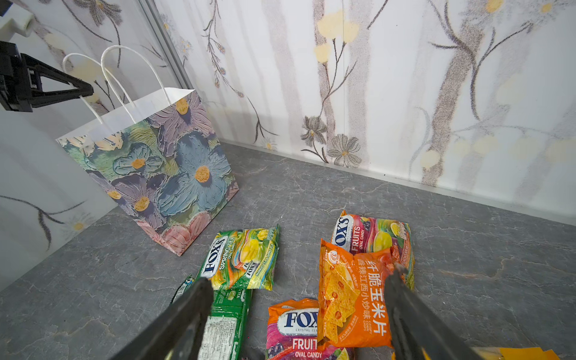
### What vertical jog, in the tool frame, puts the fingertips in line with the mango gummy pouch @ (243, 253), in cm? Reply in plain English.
The TCP, moving up or down in the gripper's own frame to center on the mango gummy pouch @ (243, 253), needs to go 21.4 cm down.

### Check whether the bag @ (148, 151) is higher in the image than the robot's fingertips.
Yes.

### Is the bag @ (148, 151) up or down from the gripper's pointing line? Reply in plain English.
In the end effector's frame, pointing straight at the bag @ (148, 151) requires the gripper to move down.

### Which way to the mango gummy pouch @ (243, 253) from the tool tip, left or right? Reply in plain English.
To center on the mango gummy pouch @ (243, 253), the arm must translate left.

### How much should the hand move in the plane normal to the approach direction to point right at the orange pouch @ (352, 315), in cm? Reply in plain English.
To line the gripper up with the orange pouch @ (352, 315) in its own frame, it should move 8.0 cm to the right and 20.0 cm down.

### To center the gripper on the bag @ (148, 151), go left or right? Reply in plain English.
In this image, the bag @ (148, 151) sits on the gripper's left.

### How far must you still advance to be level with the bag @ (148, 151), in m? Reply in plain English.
Measured along the approach axis, the fingertips are short of the bag @ (148, 151) by 0.278 m.

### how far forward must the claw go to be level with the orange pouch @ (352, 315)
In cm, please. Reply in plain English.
Along the tool axis, the orange pouch @ (352, 315) sits beyond the tool tip by 10.4 cm.

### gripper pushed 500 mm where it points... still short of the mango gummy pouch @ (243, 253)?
No

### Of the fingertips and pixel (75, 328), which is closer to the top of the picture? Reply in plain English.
The fingertips are closer to the top edge than pixel (75, 328).

